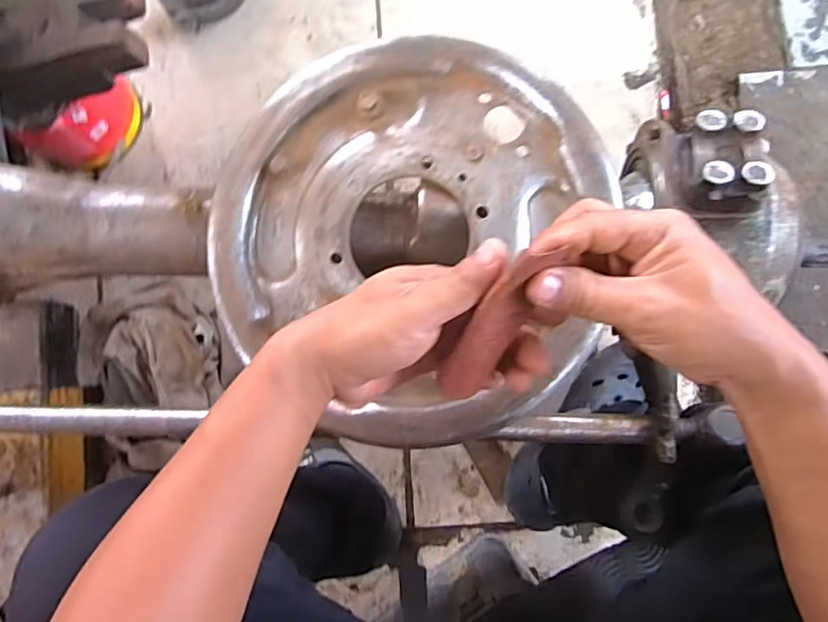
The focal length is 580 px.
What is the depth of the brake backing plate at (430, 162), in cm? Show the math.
Endpoints: (213, 199), (619, 199)
True span: about 30.1 cm
Span in pixels = 619 - 213 = 406 px
Distance from the camera = focal length * true span / span in pixels = 580 * 30.1 / 406 = 43.0 cm
